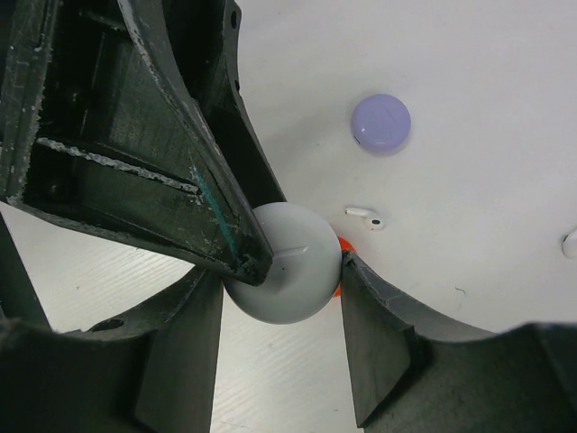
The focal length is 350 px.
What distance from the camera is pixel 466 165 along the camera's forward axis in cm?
29.7

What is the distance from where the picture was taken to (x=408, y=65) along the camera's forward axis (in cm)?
31.3

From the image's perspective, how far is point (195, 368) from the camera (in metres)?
0.087

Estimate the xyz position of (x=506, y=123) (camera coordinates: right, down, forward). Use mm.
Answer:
(189, -82, 302)

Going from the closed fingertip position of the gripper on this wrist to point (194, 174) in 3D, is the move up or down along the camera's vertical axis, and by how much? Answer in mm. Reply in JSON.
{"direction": "up", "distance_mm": 30}

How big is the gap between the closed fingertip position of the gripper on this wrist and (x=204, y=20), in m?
0.108

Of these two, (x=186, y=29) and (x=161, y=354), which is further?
(x=186, y=29)

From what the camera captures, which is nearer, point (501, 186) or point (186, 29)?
point (186, 29)

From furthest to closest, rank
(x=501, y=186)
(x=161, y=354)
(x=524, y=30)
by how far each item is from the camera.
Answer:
(x=524, y=30), (x=501, y=186), (x=161, y=354)

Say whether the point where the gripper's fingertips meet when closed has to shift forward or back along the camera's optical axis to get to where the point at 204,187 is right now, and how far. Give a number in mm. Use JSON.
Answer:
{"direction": "back", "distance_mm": 40}

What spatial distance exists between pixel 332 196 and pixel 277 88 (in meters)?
0.108

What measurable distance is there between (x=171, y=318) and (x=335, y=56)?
299mm

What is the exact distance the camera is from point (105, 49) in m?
0.104

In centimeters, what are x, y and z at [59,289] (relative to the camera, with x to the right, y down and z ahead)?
(-19.1, 5.9, 29.0)

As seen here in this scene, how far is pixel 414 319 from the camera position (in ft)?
0.255

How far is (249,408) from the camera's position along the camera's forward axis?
0.272 meters

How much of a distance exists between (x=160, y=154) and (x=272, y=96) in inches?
8.74

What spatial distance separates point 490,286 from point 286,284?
224 mm

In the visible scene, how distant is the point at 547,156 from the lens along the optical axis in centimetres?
29.7

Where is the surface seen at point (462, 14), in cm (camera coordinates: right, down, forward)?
(15.9, -18.6, 31.9)

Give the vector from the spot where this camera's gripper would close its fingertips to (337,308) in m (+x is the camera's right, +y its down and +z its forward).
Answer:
(0.041, 0.056, 0.133)

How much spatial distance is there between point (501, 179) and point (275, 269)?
252 millimetres

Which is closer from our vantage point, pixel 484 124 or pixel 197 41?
pixel 197 41

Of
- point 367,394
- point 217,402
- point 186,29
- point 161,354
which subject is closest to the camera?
point 161,354

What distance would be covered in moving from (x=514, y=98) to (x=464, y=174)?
0.276ft

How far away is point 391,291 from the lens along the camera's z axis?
99 mm

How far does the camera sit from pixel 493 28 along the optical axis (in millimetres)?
316
